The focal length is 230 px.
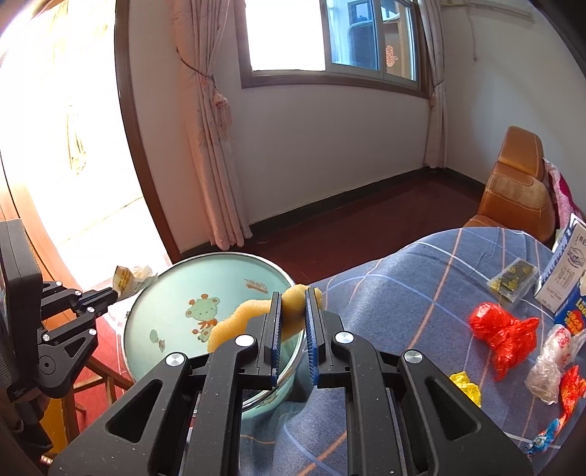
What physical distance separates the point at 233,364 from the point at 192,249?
1.201 metres

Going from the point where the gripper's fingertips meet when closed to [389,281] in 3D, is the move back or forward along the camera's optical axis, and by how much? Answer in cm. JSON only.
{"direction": "forward", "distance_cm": 10.0}

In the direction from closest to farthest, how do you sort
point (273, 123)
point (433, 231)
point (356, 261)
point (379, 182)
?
1. point (273, 123)
2. point (356, 261)
3. point (433, 231)
4. point (379, 182)

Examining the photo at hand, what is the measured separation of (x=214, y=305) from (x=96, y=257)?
6.100 feet

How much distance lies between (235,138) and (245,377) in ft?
3.646

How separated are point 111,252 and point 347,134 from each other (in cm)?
201.8

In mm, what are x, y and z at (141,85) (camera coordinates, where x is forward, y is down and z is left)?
(621, -647, 616)

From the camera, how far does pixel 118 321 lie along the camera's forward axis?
90.3 centimetres

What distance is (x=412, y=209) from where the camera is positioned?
1.594 m

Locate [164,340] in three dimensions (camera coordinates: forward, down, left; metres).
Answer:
(0.271, 0.146, 0.183)

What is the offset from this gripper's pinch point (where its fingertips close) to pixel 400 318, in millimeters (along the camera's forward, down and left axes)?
(59, 38, -105)

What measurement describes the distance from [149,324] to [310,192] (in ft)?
4.232

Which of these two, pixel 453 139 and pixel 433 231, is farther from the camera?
pixel 453 139

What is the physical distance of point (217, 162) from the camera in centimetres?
87.5

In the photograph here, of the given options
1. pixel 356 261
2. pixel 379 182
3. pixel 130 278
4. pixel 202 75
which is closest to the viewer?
pixel 130 278

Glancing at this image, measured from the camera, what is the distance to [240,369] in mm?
66

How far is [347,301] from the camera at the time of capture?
0.790 ft

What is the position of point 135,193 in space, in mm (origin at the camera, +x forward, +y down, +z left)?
(2122, -534, 1766)

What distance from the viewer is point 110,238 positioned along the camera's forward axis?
1610 mm

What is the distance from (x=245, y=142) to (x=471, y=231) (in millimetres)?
1031

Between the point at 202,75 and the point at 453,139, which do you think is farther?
the point at 453,139

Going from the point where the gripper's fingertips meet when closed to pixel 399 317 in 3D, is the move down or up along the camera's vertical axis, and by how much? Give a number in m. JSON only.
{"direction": "down", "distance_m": 0.037}

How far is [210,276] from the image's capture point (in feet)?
1.052

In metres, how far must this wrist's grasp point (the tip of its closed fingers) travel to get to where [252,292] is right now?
0.214

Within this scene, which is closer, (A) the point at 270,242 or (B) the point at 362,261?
(B) the point at 362,261

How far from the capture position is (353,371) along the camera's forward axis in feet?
0.197

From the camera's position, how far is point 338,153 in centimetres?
138.9
